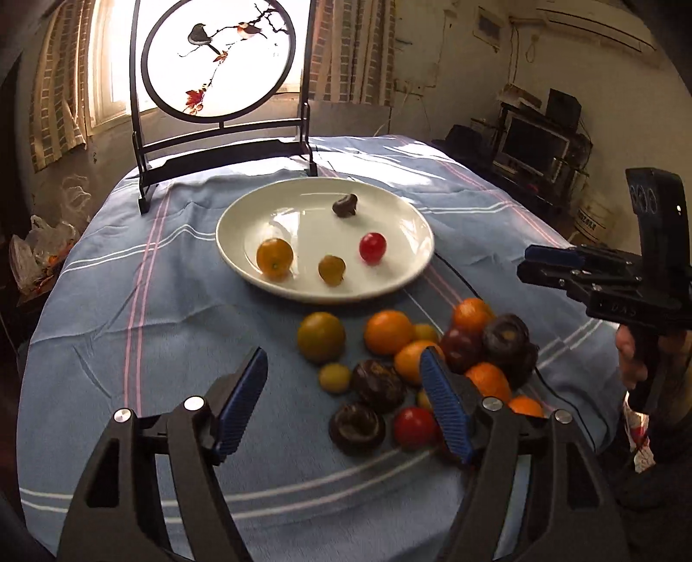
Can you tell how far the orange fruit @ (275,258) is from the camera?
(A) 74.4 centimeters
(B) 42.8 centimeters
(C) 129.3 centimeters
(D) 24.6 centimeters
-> (D)
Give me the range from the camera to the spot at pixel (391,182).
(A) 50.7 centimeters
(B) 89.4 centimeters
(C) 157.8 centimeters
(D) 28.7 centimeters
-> (A)
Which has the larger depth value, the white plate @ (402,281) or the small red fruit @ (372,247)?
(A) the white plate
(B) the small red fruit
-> (B)
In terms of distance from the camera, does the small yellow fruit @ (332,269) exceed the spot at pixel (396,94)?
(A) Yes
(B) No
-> (B)
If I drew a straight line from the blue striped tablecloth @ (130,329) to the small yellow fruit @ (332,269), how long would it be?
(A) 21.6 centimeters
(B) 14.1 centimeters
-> (A)
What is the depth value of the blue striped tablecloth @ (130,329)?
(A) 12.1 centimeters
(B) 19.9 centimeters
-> (B)
